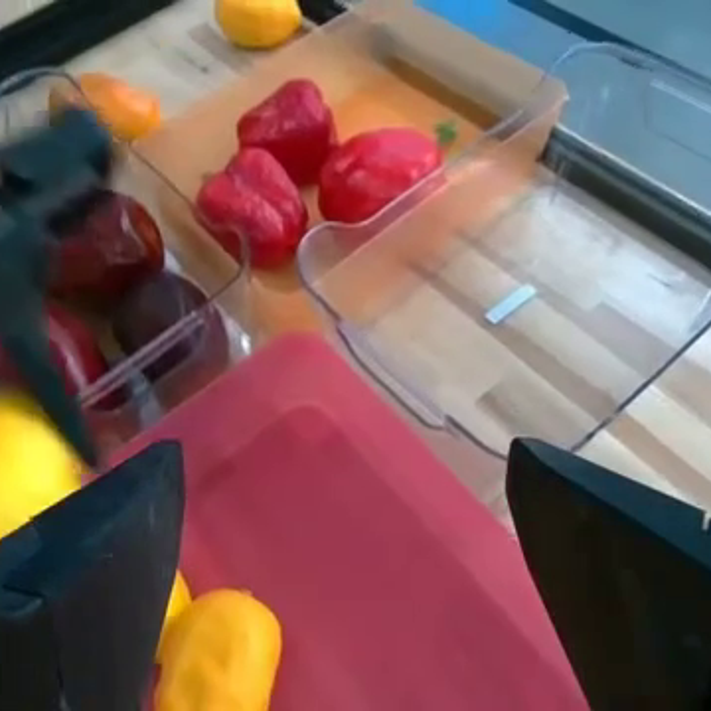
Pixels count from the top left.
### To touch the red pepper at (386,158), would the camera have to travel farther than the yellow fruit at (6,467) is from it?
yes

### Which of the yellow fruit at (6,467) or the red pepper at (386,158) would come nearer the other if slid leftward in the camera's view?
the red pepper

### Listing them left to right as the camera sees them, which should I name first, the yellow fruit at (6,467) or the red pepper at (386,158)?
the yellow fruit

